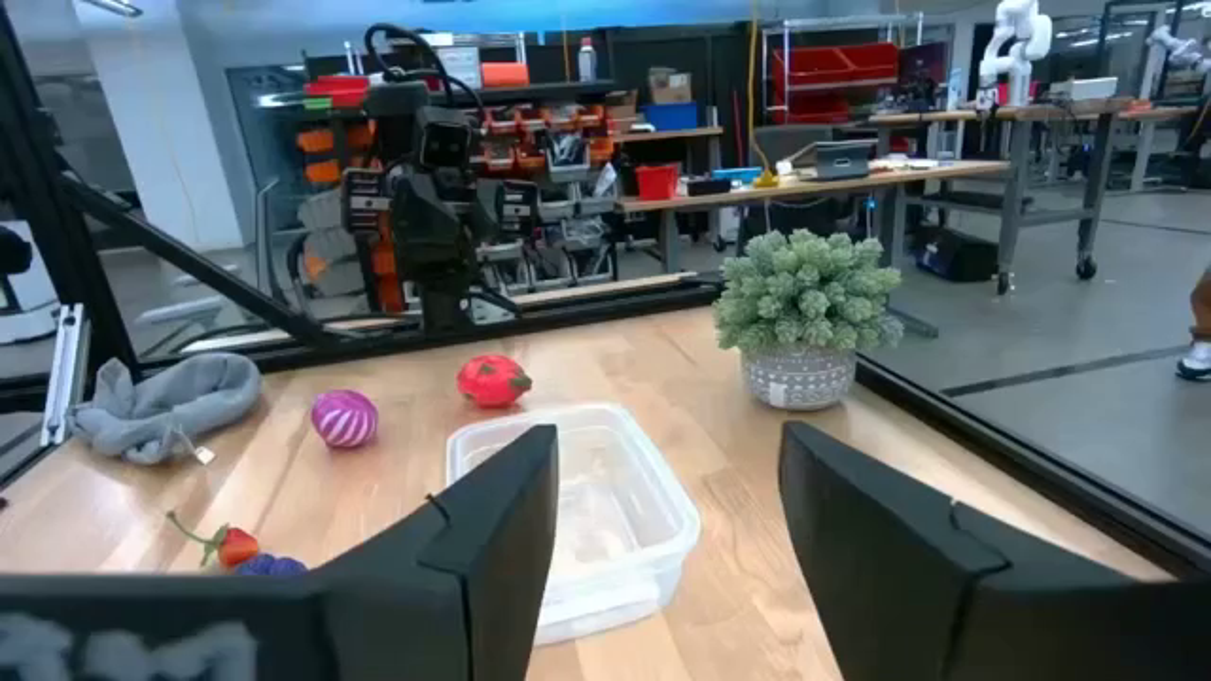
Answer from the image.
Compared with the left side of the image, does the right side show less or more of the magenta striped ball? Answer in JSON.
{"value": "less"}
Moving sideways at a steady speed, the magenta striped ball would exit the picture slowest by heading which way, right or left? Answer in JSON.
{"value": "right"}
